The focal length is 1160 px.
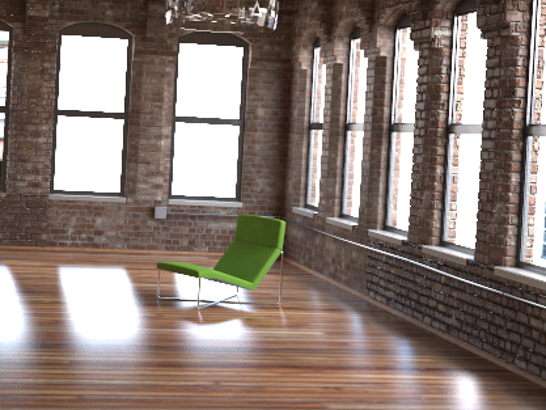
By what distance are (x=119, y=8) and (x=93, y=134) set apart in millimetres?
1599

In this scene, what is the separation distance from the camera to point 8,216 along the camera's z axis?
14.1 m

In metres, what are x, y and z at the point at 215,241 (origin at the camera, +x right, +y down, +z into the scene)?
(-0.73, 0.46, 14.71)

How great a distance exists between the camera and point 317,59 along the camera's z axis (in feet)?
46.7

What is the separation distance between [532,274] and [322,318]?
2375 millimetres

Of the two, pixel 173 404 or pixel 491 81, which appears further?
pixel 491 81

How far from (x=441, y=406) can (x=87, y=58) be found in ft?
28.1

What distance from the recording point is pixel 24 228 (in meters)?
14.1

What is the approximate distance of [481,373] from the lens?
26.7 ft

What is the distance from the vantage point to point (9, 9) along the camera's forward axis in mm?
13847

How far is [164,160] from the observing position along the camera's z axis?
1451cm

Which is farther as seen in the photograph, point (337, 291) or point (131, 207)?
point (131, 207)

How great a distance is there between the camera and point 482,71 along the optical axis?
31.0 ft

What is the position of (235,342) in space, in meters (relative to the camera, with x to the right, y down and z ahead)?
(-0.29, 1.03, 8.72)

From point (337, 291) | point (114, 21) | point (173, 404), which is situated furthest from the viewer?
point (114, 21)

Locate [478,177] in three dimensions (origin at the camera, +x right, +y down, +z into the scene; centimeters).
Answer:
(164, -22, 940)

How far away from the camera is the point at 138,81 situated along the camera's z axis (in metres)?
14.4

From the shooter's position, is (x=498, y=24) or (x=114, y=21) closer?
(x=498, y=24)

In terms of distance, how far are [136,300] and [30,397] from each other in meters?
3.93

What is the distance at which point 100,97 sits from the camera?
1442 cm

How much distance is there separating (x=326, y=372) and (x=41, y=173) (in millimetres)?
7230

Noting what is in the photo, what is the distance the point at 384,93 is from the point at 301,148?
3.03 metres

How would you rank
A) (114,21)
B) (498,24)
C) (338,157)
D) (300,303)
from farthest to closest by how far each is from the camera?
(114,21) > (338,157) > (300,303) > (498,24)
